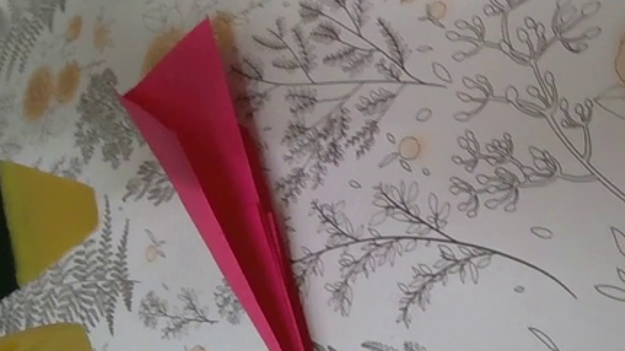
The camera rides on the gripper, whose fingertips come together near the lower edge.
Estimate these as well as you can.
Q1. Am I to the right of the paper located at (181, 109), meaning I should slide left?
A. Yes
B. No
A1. A.

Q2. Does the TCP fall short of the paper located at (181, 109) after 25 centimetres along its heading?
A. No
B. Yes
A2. A.

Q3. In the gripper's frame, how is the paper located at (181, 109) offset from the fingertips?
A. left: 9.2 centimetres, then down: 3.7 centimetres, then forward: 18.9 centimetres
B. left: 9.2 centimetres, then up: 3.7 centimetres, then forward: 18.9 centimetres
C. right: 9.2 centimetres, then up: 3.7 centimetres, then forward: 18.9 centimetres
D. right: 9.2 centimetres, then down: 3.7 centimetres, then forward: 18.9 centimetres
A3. A.

